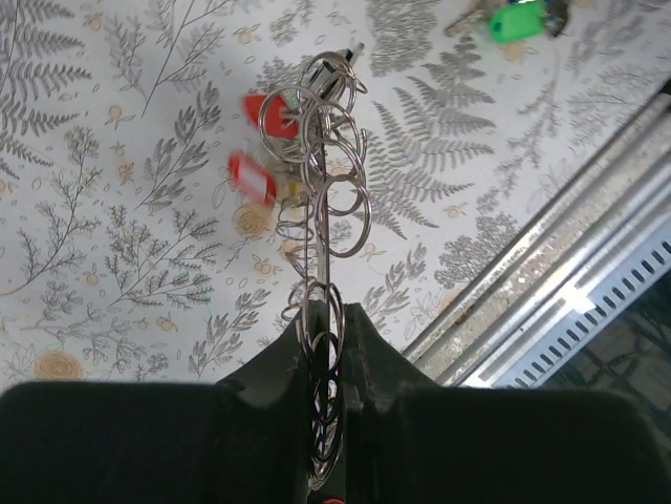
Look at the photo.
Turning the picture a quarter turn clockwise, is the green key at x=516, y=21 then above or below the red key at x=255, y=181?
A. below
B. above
A
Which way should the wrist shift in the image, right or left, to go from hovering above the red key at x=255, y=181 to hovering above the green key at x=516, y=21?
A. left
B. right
B
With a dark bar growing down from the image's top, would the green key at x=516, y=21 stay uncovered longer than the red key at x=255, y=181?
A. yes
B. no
B
